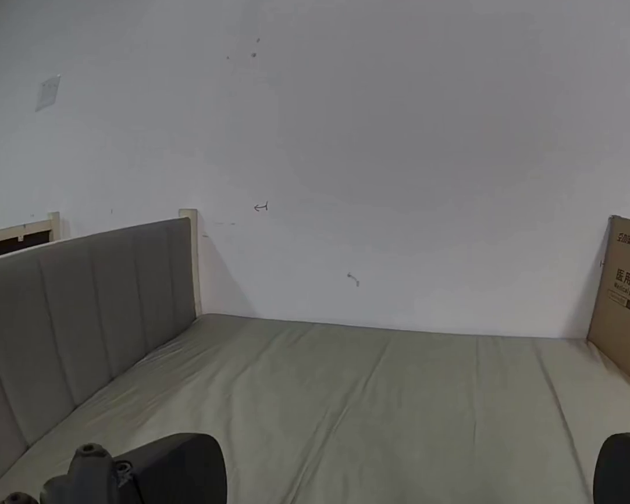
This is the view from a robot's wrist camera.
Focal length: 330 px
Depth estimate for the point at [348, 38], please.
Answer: approximately 38.9 in
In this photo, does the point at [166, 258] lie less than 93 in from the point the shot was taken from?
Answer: yes
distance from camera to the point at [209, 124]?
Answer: approximately 45.0 in
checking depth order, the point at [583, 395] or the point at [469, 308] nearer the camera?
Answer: the point at [583, 395]
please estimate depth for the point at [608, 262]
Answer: approximately 33.6 in
